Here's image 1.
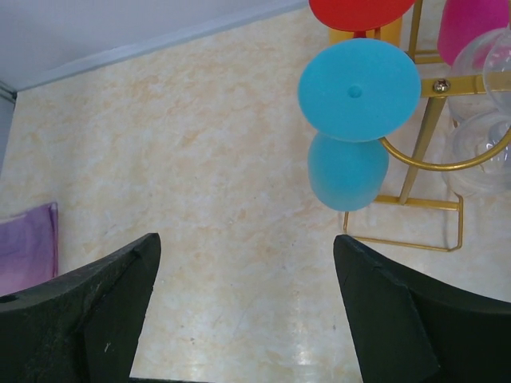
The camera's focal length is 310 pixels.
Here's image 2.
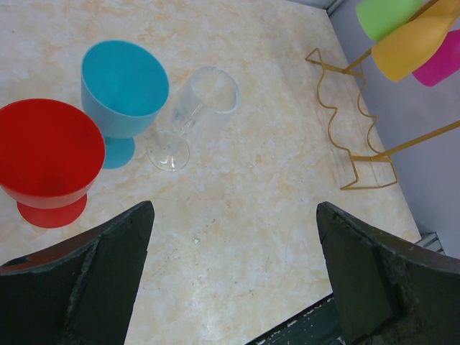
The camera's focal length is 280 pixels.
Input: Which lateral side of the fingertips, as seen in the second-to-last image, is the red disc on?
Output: right
